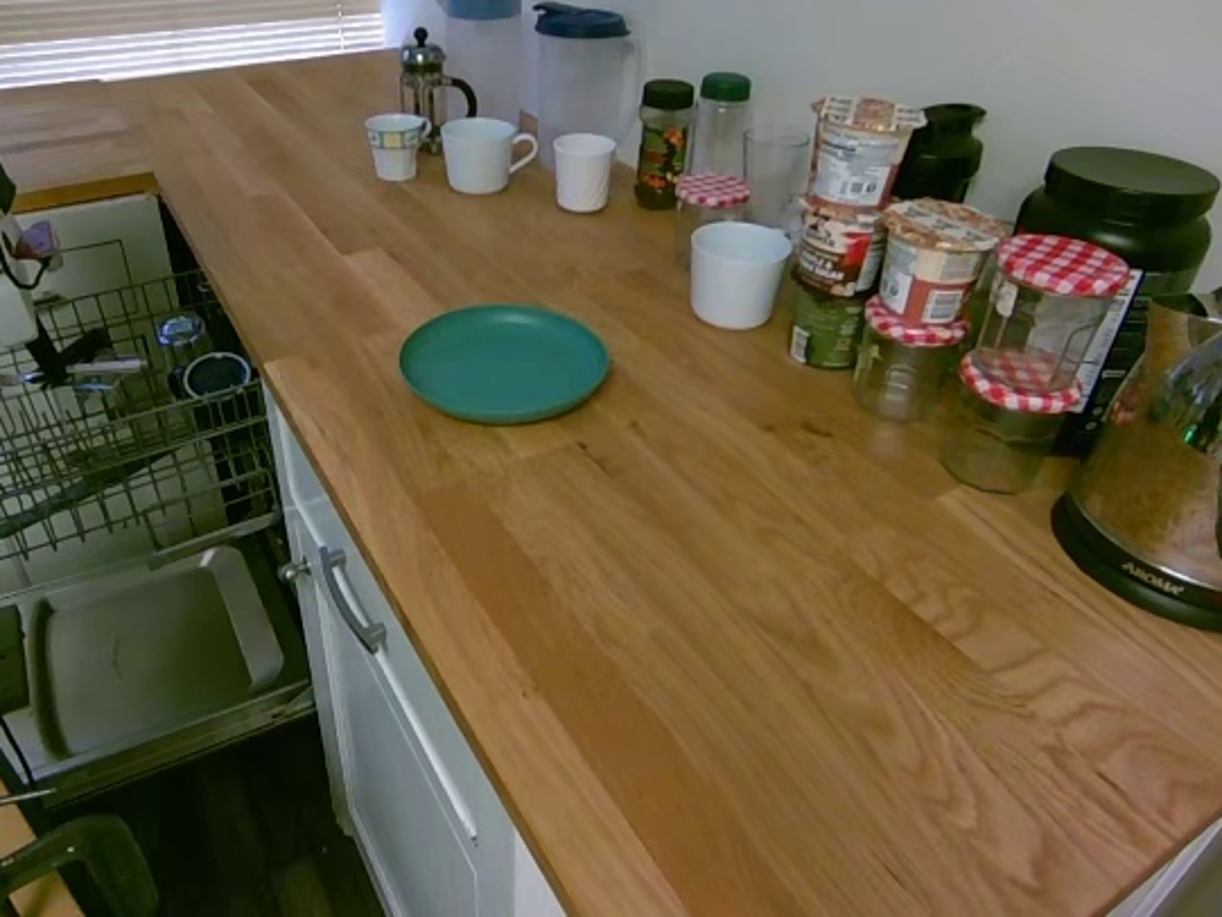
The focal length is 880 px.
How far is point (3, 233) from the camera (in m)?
0.915
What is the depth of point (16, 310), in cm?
91.2
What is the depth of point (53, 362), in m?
1.046
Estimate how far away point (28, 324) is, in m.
0.923
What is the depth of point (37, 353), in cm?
102.8
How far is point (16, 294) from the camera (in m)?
0.907
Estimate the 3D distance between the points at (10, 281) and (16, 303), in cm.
2.4
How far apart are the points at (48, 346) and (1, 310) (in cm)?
13.0
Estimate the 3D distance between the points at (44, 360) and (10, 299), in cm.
15.0
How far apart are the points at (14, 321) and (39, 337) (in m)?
0.106
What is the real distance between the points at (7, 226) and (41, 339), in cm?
14.6
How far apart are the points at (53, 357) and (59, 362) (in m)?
0.011
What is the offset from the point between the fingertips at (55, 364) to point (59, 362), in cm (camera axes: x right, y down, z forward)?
1.0, -0.3, -0.9
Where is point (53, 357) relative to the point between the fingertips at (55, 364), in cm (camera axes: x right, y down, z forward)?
0.6, -0.8, -1.7
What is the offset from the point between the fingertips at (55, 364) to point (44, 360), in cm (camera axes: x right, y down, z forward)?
-0.3, -0.5, -2.1
